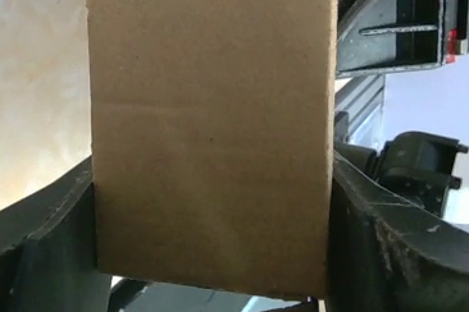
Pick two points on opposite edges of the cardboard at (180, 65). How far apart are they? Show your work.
Physical size ≈ 5.0 cm
Opposite edges: (90, 65), (332, 65)
Apparent size = 332 − 90 = 242 px
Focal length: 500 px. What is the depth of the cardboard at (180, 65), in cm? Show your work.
Distance = focal length × physical size / apparent size = 500 × 5.0 / 242 = 10.3 cm
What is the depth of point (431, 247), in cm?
7.3
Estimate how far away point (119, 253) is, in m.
0.114
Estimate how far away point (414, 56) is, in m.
0.295
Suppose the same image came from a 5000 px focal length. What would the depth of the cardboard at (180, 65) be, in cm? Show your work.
Distance = focal length × physical size / apparent size = 5000 × 5.0 / 242 = 103.3 cm
